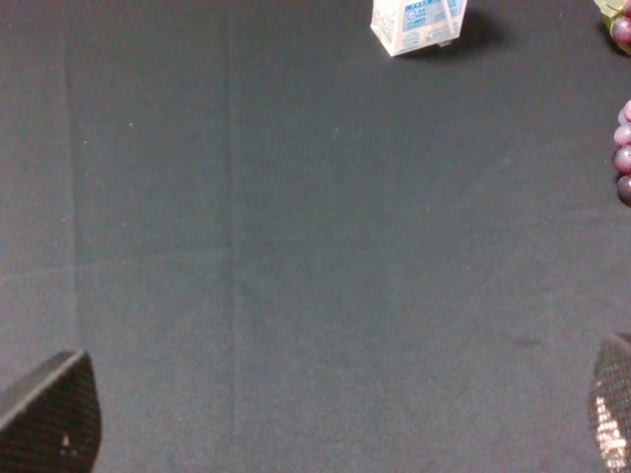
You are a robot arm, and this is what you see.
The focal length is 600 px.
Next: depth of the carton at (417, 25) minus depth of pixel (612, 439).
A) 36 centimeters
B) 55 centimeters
A) 36 centimeters
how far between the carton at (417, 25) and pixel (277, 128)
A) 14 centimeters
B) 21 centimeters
A) 14 centimeters
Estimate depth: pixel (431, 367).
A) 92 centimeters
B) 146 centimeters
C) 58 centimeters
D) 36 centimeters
D) 36 centimeters
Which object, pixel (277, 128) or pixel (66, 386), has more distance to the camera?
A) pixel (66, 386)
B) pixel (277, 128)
B) pixel (277, 128)
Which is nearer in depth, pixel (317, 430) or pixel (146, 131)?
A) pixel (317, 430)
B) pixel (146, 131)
A) pixel (317, 430)
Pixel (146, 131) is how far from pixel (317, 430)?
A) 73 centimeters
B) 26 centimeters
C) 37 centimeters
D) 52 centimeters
B) 26 centimeters
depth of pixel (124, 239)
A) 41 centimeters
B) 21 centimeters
A) 41 centimeters
